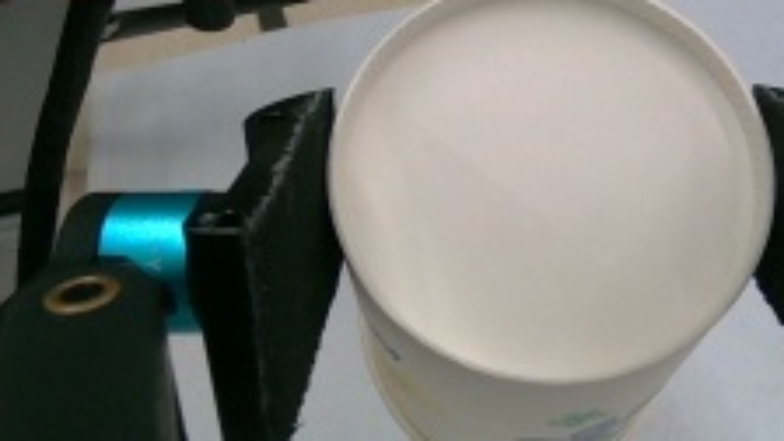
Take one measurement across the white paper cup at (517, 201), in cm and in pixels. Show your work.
Actual span ≈ 5.3 cm
Edge pixels: (360, 71), (691, 346)
Span in the image = √((691 - 360)² + (346 - 71)²) = 430 px
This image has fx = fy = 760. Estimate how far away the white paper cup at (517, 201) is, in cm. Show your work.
Depth = focal length · actual span / span in the image = 760 · 5.3 / 430 = 9.4 cm
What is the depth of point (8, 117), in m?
1.58
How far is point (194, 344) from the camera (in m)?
0.32
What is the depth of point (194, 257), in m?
0.07
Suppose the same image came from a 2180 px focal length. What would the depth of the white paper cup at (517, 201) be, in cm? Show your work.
Depth = focal length · actual span / span in the image = 2180 · 5.3 / 430 = 26.9 cm
